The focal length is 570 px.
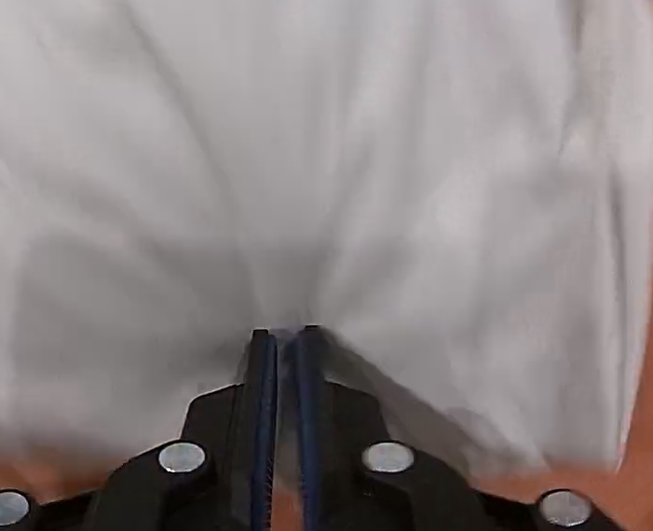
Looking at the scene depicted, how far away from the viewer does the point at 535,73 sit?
12.0 centimetres

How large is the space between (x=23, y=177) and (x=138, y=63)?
3.7cm

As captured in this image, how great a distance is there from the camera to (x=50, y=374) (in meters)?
0.121

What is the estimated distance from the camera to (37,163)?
0.379 ft

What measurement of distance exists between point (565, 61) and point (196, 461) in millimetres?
114

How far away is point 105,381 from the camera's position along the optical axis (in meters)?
0.124

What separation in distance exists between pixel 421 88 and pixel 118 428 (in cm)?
10.5

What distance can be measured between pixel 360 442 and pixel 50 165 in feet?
0.288

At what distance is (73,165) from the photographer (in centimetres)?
11.6

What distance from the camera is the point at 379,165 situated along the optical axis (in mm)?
122

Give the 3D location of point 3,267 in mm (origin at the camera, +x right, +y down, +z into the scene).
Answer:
(-73, 2, 115)

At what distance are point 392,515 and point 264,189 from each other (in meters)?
0.074

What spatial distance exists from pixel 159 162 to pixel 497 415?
0.095 metres

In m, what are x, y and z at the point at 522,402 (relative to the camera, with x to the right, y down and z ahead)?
(0.045, 0.033, 0.126)

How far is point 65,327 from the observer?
0.392 feet

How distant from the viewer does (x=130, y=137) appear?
0.385 ft

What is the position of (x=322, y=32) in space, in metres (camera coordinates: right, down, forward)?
(0.000, -0.052, 0.121)

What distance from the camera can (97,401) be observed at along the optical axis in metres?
0.124
